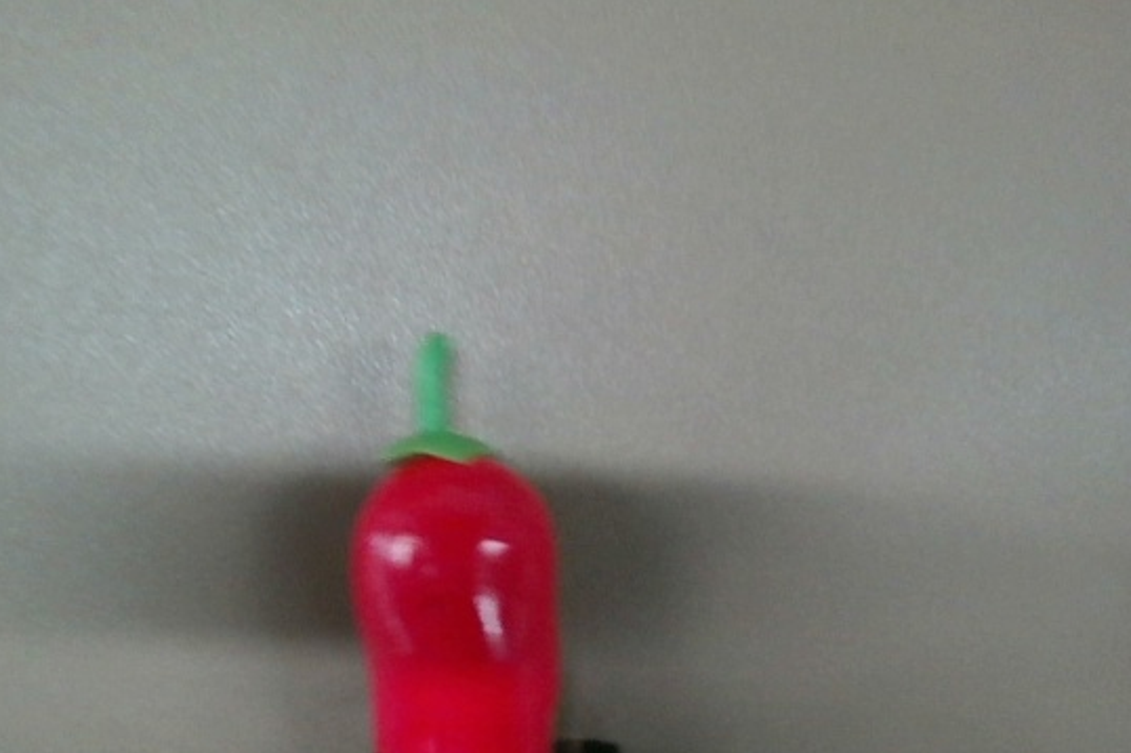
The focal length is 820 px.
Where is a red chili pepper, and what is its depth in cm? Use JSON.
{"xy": [453, 541], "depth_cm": 12.4}
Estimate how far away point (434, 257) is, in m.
0.14
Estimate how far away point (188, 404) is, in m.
0.14
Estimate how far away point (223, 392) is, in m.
0.14
